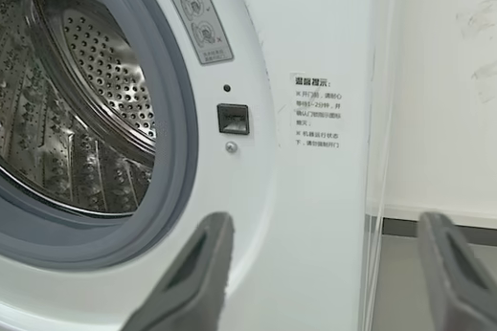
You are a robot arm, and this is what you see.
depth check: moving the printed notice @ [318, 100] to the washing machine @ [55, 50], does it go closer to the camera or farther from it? farther
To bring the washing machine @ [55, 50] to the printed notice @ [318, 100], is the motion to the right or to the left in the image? right
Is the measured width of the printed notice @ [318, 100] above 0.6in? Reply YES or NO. YES.
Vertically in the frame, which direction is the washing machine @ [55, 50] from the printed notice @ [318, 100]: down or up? up
